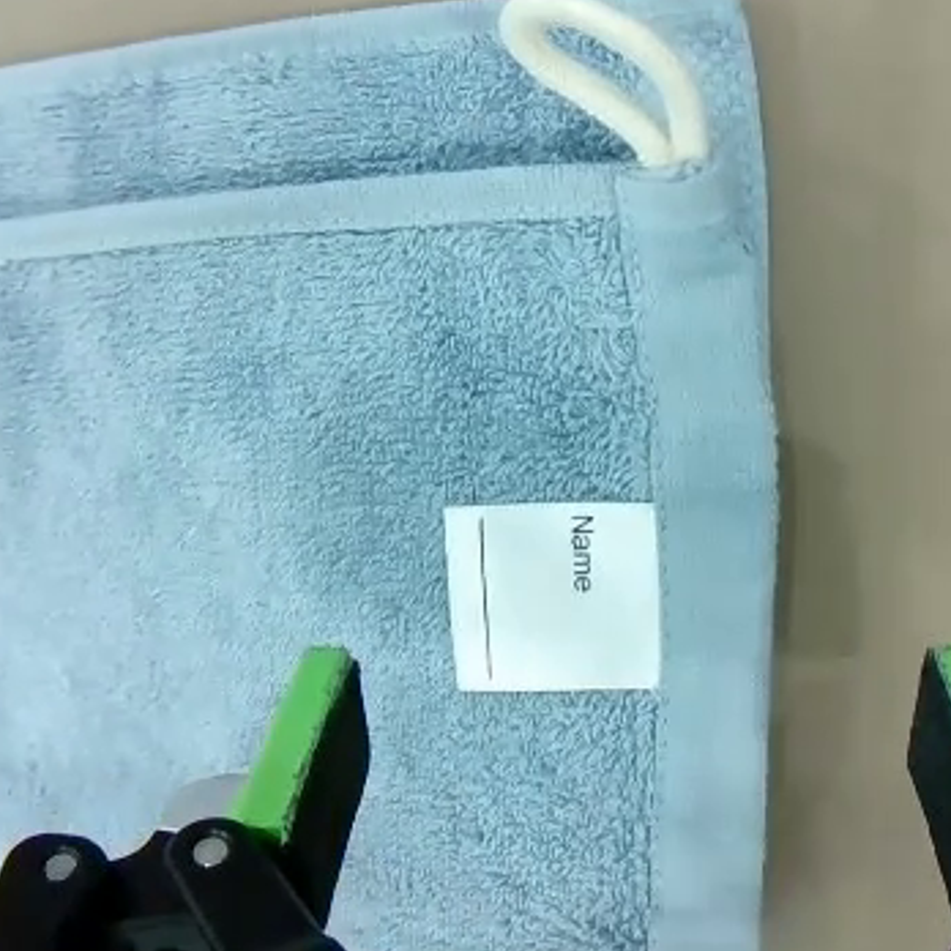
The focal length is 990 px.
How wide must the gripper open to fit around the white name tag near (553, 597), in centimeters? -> ~3.6 centimeters.
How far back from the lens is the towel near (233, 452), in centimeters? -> ~16.7 centimeters.
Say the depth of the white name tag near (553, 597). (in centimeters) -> ~16.2 centimeters.
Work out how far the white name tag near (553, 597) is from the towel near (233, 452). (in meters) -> ~0.062 meters.
